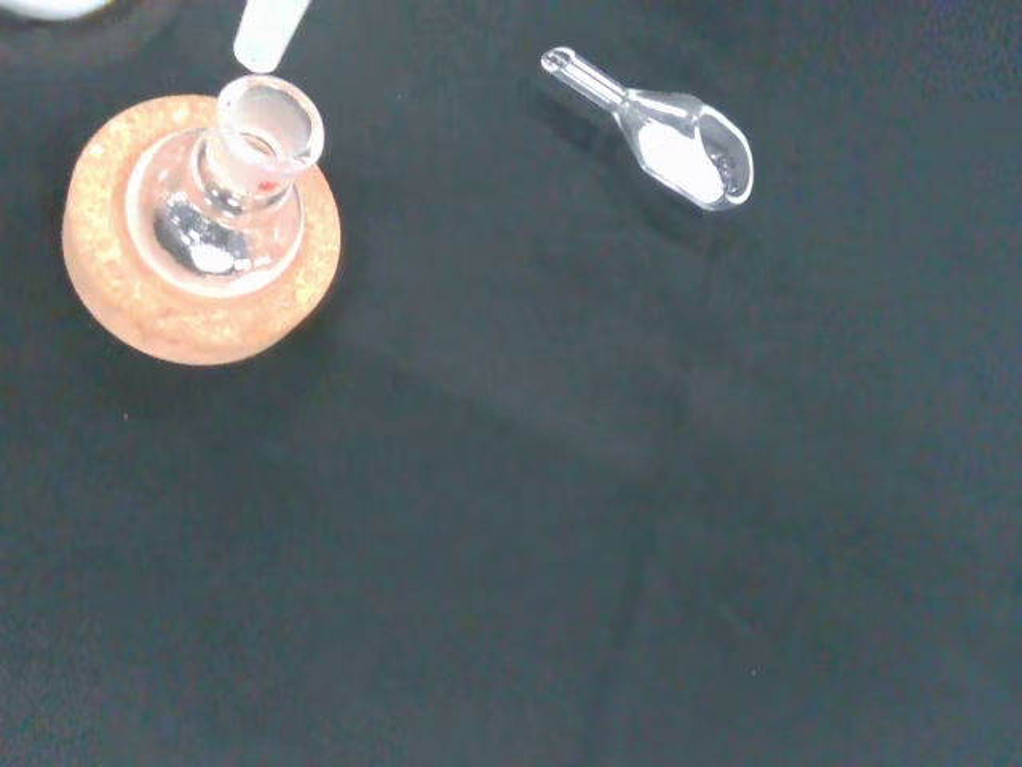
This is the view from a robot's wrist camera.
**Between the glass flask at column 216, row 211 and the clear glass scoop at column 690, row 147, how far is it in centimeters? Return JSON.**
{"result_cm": 22.3}

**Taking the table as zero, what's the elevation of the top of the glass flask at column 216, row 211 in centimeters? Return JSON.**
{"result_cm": 9.2}

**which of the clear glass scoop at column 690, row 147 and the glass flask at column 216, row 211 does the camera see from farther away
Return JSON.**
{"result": "clear glass scoop"}

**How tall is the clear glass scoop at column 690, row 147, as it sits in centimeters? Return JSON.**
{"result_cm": 1.9}

